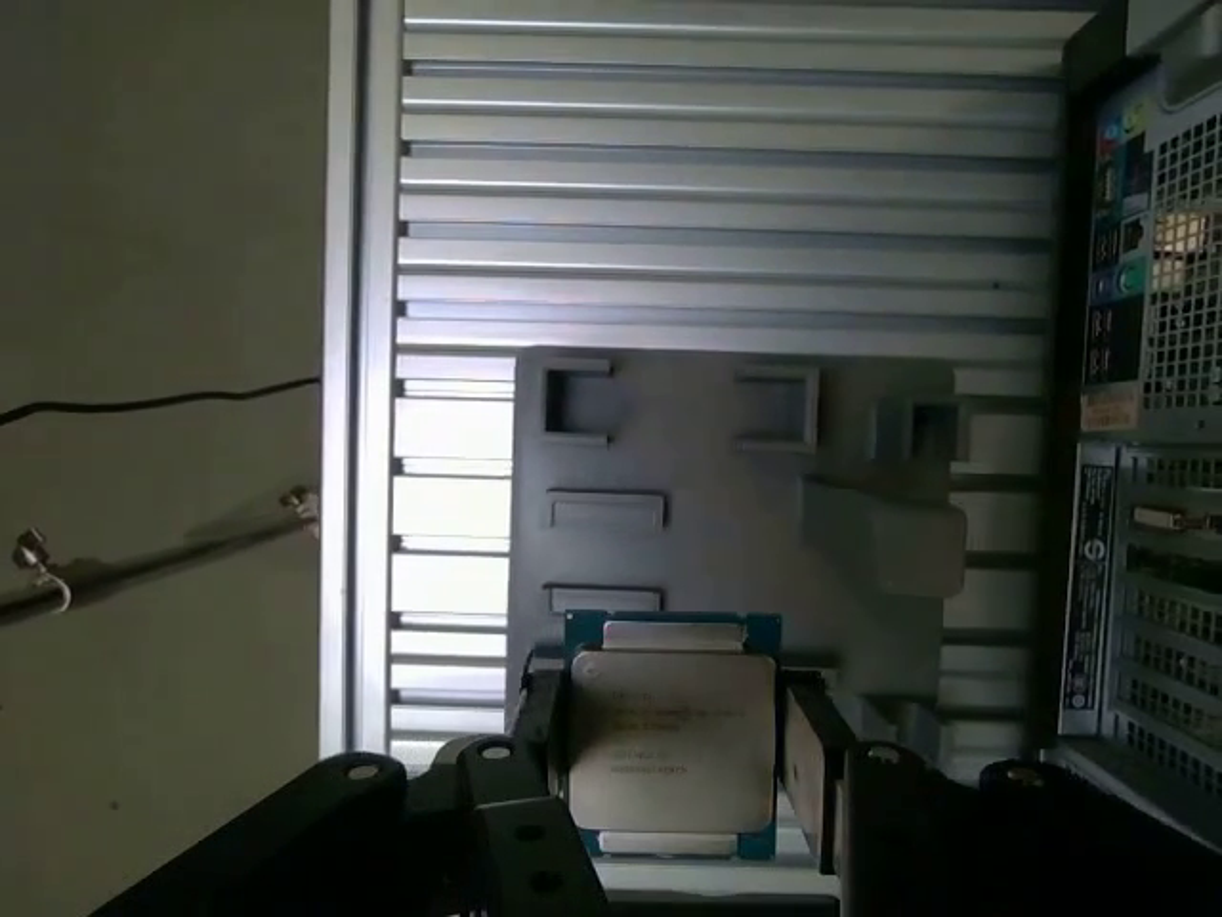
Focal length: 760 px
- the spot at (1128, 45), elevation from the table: 5.9 cm.
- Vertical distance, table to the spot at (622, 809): 22.6 cm.
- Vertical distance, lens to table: 38.0 cm.
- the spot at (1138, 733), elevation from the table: 4.2 cm.
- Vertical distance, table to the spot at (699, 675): 22.6 cm.
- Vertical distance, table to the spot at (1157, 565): 4.9 cm.
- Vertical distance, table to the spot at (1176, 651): 6.3 cm.
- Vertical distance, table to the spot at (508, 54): 0.0 cm.
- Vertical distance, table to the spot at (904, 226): 0.0 cm.
